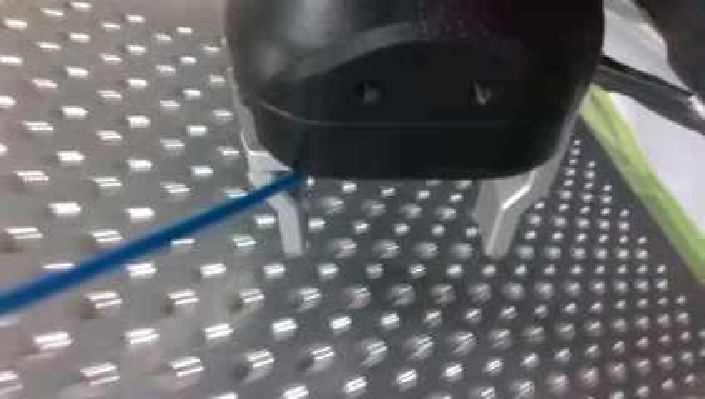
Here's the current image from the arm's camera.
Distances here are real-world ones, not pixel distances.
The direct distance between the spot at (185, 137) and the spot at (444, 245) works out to 4 in.
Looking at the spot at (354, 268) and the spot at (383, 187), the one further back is the spot at (383, 187).
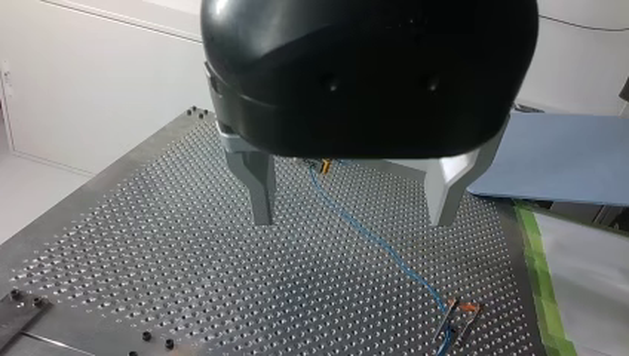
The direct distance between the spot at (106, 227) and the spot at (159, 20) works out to 44 in.
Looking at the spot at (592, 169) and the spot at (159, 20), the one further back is the spot at (159, 20).
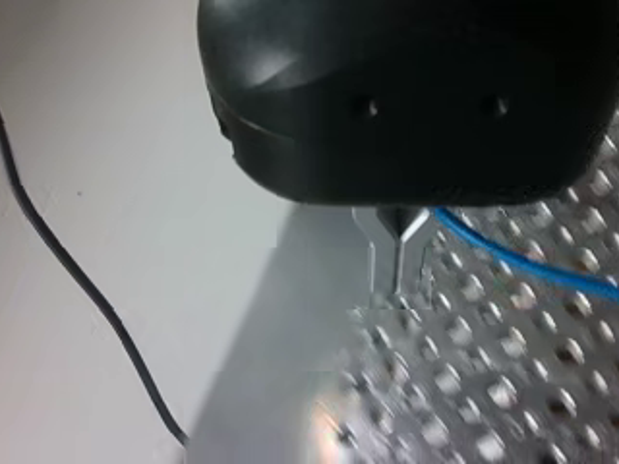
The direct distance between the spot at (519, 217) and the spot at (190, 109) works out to 8 in.
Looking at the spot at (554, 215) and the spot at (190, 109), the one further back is the spot at (190, 109).
